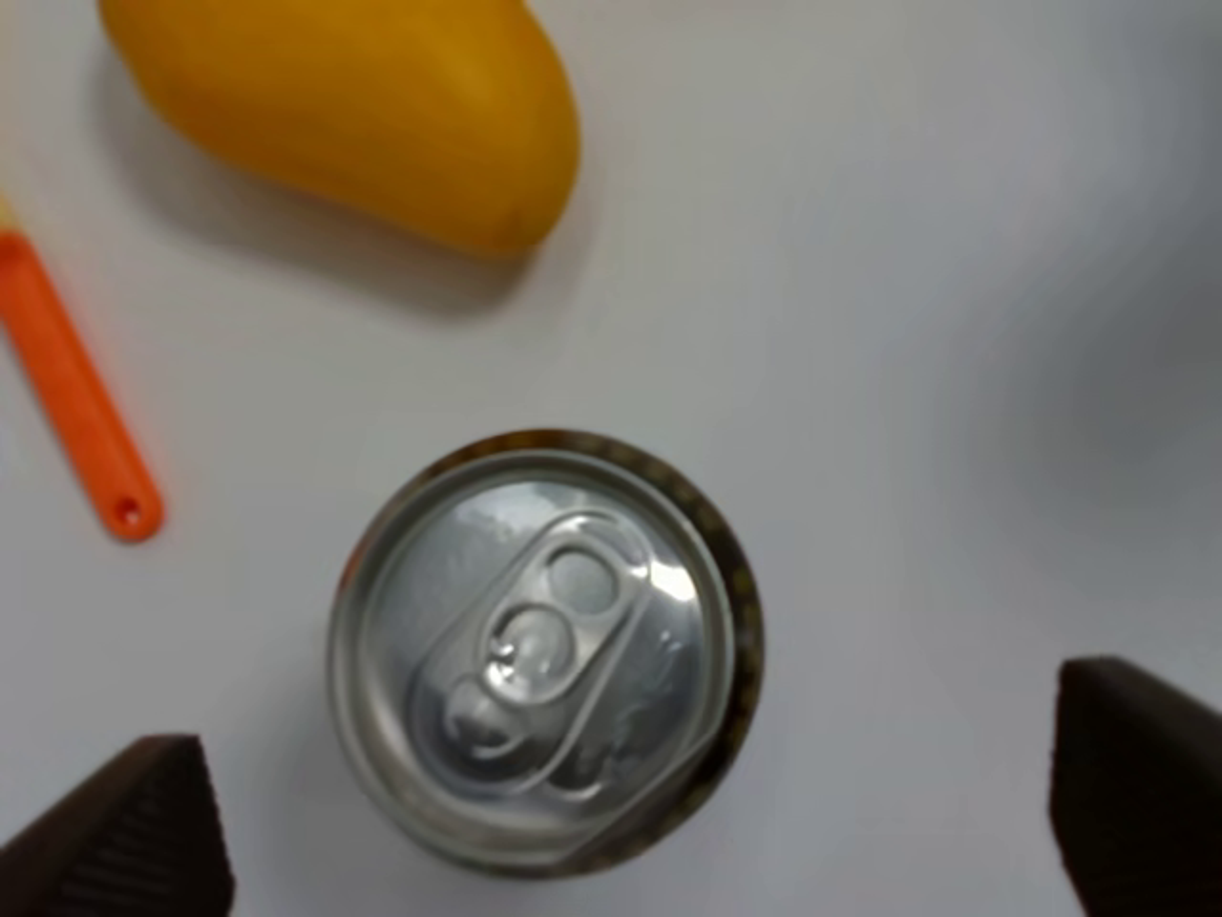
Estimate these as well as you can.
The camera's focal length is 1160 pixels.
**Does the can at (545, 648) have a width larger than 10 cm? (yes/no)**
No

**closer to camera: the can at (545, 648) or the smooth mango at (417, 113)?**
I'd say the can.

